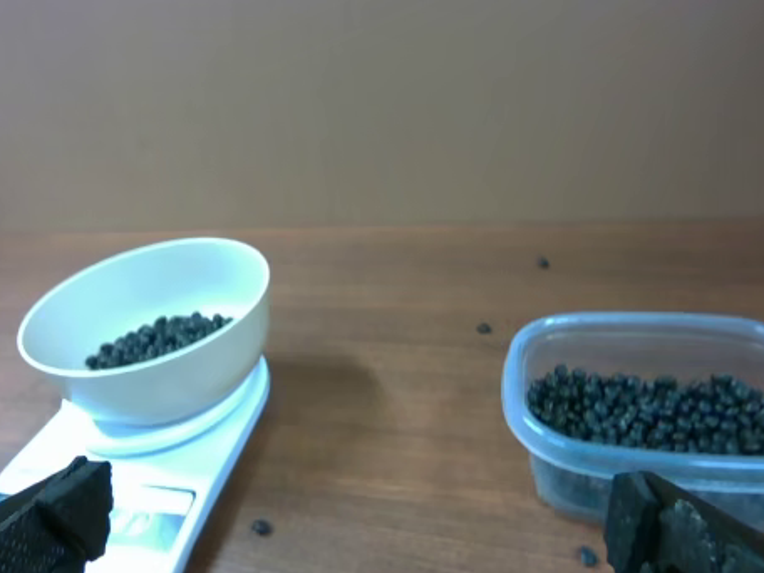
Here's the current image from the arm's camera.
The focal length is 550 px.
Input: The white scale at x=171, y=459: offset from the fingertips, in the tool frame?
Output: 123 mm to the left, 168 mm down and 200 mm forward
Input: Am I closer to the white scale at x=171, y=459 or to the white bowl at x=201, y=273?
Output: the white scale
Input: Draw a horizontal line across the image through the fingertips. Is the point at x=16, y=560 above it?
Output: no
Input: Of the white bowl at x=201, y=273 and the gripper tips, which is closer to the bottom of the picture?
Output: the gripper tips
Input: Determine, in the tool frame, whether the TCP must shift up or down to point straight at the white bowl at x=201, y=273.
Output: down
